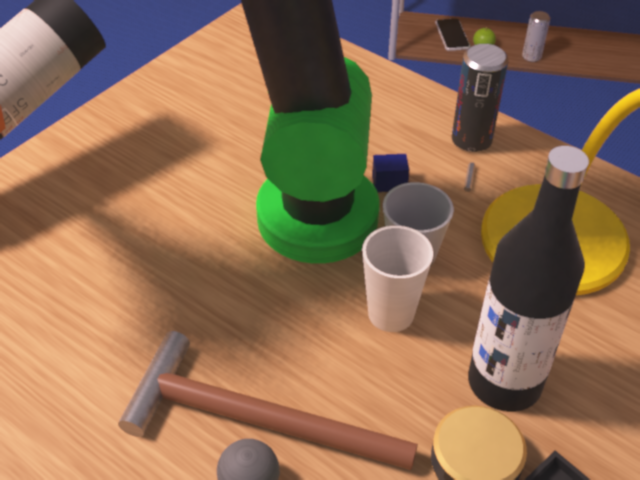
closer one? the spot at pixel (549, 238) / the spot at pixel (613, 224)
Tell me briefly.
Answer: Pretty sure it's the spot at pixel (549, 238).
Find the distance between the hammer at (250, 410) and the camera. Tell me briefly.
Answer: Roughly 84.7 centimetres.
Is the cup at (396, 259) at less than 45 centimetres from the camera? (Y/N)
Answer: N.
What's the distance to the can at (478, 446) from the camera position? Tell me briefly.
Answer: 81.0 centimetres, roughly.
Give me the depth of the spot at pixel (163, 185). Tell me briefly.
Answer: Roughly 108.8 centimetres.
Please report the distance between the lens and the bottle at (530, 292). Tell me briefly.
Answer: It's roughly 74.1 centimetres from the lens.
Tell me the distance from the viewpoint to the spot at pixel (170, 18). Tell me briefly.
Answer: 261.9 centimetres.
